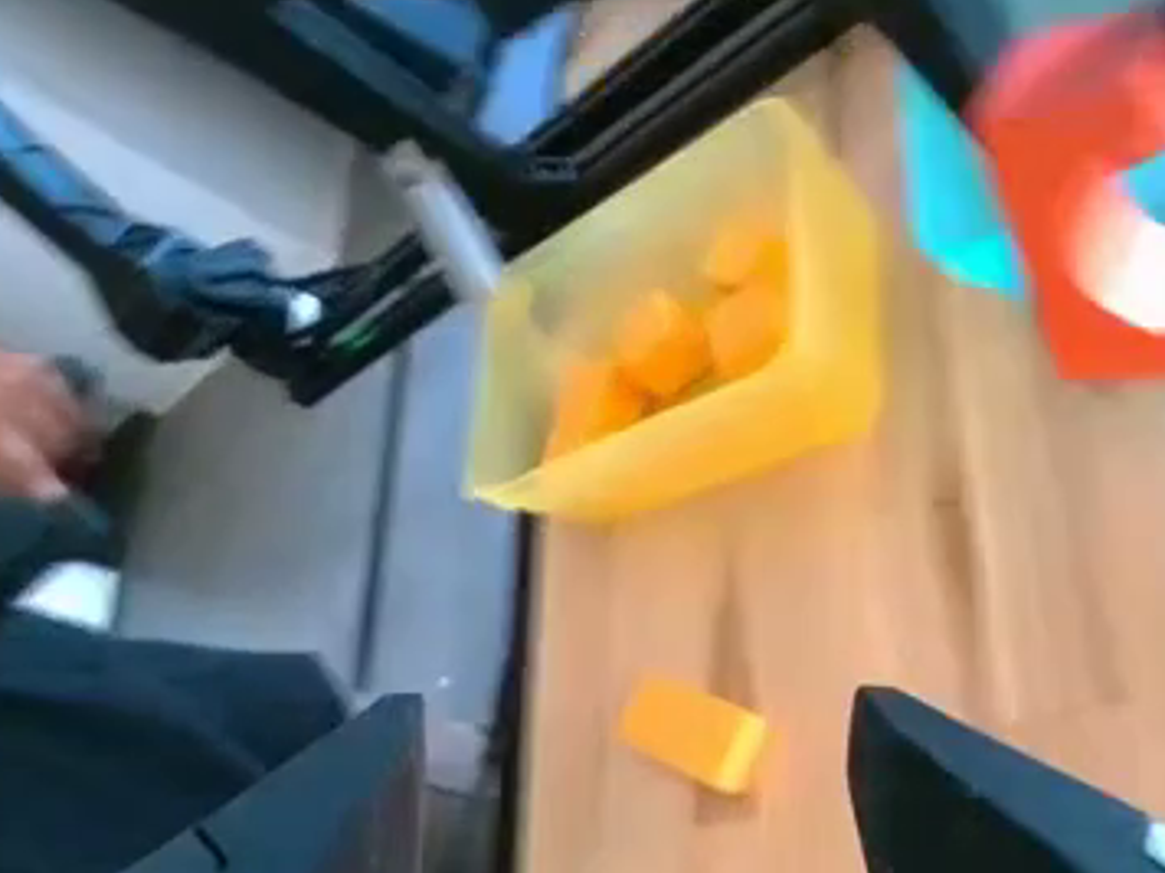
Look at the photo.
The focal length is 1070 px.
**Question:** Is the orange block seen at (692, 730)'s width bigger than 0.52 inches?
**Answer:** yep

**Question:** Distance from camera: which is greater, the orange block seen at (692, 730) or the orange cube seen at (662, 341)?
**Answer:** orange cube

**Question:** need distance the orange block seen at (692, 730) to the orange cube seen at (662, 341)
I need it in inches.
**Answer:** 7.0

